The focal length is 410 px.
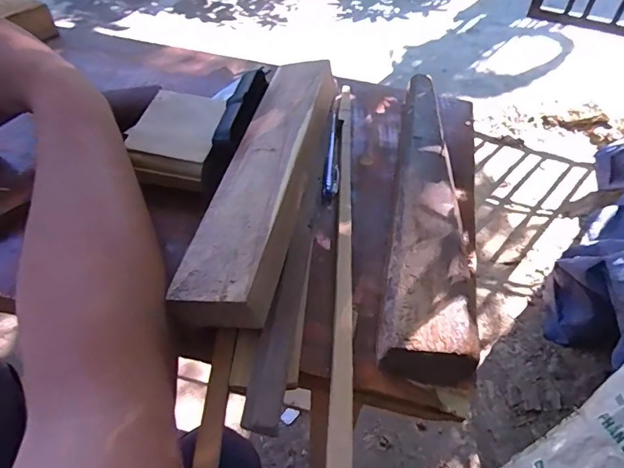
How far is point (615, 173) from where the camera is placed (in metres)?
1.506

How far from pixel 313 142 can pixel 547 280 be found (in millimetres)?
1289

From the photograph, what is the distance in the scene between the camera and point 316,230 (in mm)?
351

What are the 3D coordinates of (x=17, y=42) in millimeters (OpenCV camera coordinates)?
(-226, -147, 328)

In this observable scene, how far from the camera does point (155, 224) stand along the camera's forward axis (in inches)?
13.97

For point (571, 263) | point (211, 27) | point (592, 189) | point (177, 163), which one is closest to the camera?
point (177, 163)

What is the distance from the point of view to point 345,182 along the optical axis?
0.384m

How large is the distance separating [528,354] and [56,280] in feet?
4.266

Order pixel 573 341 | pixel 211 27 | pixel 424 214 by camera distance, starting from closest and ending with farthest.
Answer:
pixel 424 214
pixel 573 341
pixel 211 27

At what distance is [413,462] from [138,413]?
40.46 inches

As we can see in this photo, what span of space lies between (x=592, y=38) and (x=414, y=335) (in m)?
2.670

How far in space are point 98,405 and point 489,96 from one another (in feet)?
7.569

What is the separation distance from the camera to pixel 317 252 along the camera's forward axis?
337 mm

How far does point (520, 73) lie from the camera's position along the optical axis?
2.141 meters

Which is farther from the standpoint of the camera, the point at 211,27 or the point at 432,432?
the point at 211,27

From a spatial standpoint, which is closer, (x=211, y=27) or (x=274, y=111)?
(x=274, y=111)

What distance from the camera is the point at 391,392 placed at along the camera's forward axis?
273mm

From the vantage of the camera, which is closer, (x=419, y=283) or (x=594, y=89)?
(x=419, y=283)

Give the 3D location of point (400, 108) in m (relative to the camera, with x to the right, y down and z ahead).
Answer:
(0.105, -0.148, 0.478)

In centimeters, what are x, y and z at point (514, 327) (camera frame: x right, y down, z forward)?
(65.3, 29.9, 128.3)

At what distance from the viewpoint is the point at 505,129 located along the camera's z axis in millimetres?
1981

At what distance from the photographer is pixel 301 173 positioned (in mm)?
337

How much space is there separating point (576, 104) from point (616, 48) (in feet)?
1.421
